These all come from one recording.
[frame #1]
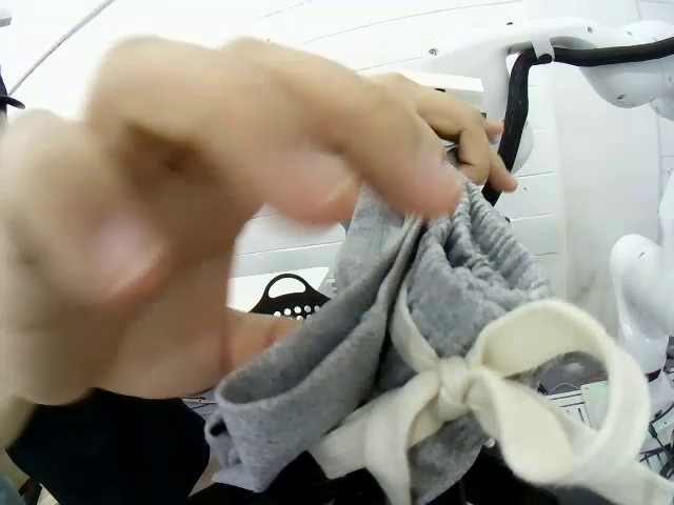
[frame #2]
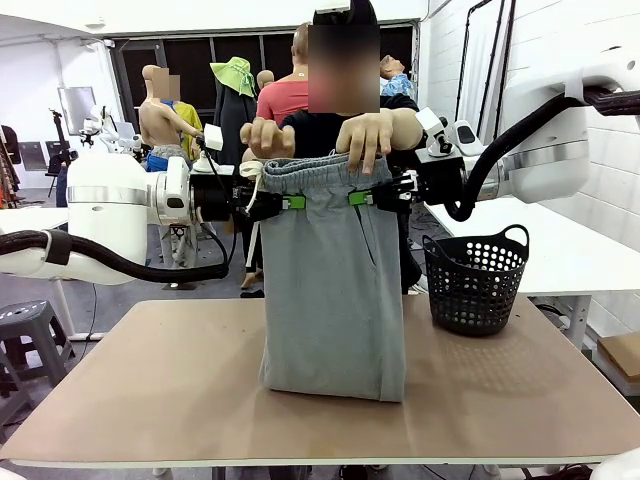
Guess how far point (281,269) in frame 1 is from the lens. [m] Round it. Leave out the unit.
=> 2.0
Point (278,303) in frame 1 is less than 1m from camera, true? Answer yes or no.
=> yes
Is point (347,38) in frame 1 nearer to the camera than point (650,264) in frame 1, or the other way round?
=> point (650,264) in frame 1
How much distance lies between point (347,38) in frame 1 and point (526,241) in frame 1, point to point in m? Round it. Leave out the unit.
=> 1.3
